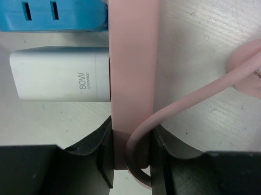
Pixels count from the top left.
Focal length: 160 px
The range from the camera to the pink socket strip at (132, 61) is 9.2 centimeters.
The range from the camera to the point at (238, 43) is 11.1 centimeters.
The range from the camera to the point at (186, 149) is 7.8 centimeters.
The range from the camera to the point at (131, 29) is 8.6 centimeters.
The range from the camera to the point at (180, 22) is 11.7 centimeters.
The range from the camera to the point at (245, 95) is 12.0 centimeters.
